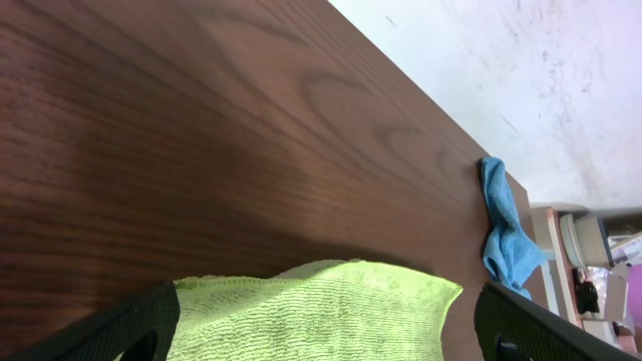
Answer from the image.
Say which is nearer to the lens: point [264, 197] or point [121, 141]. Out of point [264, 197] and point [121, 141], closest to the camera is point [121, 141].
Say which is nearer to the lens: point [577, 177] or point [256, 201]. Out of point [577, 177] and point [256, 201], closest to the camera is point [256, 201].
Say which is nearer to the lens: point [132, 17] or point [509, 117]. Out of point [132, 17] and point [509, 117], closest to the camera is point [132, 17].
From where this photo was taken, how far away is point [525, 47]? Looking through the camera, point [525, 47] is about 40.1 centimetres away.
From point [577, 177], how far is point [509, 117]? Measured point to point, point [577, 177] and point [509, 117] are 42.8 centimetres apart.
